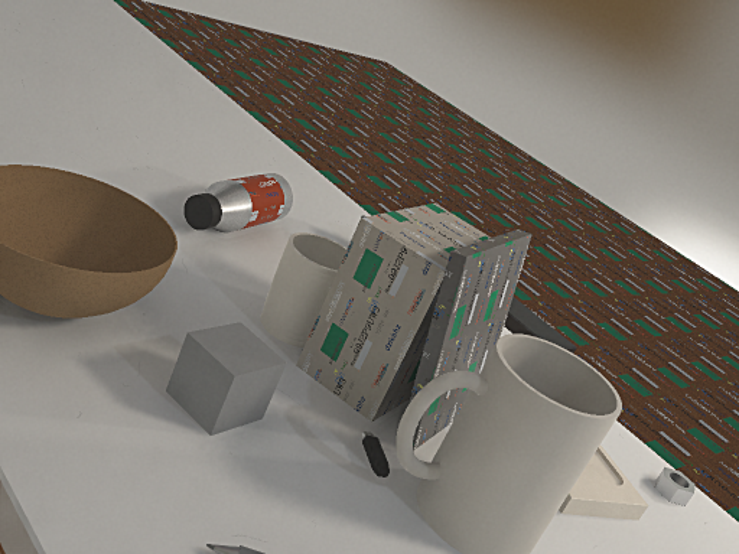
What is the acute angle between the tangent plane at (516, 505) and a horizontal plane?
~90 degrees.
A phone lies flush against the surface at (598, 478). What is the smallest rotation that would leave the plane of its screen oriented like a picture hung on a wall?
~83 degrees.
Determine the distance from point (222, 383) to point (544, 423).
~18.3 cm.
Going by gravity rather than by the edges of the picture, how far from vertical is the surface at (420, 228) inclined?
~90 degrees.
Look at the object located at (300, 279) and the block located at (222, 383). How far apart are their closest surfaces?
~8.0 cm.
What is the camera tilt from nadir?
~67 degrees.
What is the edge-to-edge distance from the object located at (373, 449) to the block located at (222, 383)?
~6.8 cm.
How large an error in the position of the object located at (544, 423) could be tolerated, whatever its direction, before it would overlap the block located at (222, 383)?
~7.9 cm.
